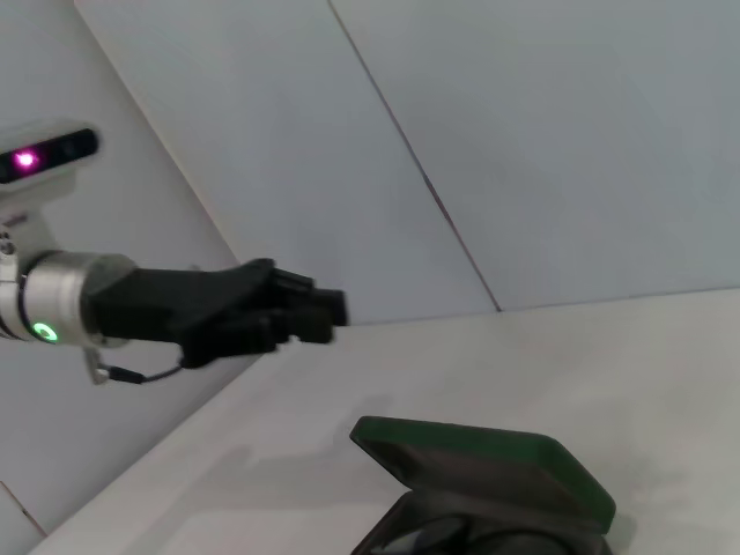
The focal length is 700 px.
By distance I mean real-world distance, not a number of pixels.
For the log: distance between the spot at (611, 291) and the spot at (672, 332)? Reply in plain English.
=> Best guess: 93 mm.
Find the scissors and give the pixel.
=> No scissors in view, so I can't say.
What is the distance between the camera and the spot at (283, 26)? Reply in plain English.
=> Roughly 714 mm from the viewpoint.
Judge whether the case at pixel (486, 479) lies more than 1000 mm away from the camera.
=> no
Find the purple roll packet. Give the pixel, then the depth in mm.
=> I can't spot any purple roll packet.
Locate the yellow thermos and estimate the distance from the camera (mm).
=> I can't see the yellow thermos here.
